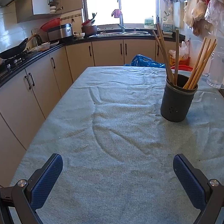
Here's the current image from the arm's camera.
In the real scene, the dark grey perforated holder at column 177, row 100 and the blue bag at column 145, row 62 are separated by 73 cm, point to point.
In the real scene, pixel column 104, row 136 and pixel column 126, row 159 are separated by 7 cm, point to point.
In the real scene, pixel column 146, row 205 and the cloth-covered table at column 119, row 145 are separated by 13 cm, point to point.
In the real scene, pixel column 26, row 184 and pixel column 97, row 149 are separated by 20 cm, point to point.
